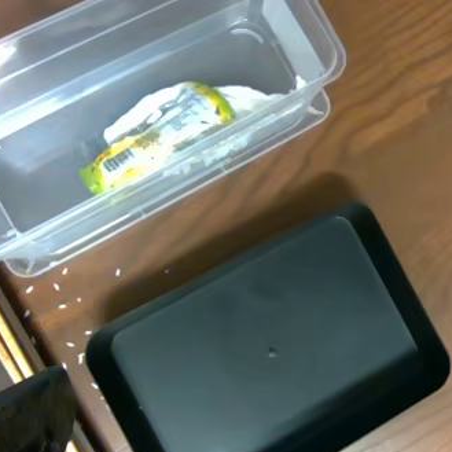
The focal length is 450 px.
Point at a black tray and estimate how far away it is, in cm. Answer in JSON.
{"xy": [261, 364], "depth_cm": 40.6}
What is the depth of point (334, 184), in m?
0.432
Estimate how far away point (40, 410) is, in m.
0.084
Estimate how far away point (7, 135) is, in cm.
39.3
